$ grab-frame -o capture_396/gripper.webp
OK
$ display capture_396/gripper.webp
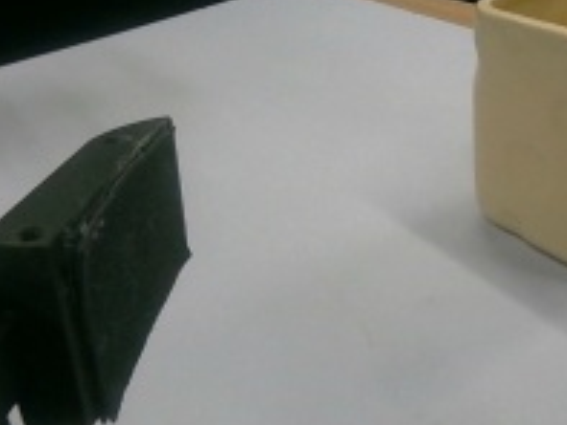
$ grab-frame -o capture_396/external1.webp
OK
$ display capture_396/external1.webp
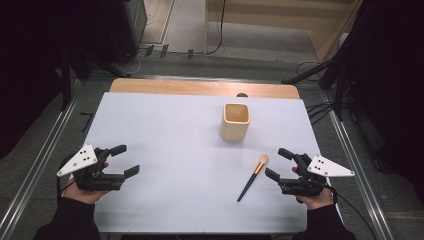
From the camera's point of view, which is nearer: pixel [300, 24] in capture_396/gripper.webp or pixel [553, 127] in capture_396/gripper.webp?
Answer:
pixel [553, 127] in capture_396/gripper.webp
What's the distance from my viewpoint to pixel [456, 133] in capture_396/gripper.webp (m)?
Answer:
0.381 meters
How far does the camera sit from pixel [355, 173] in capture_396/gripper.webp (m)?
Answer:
0.363 meters
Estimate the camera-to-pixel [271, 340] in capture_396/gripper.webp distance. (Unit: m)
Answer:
0.267 meters
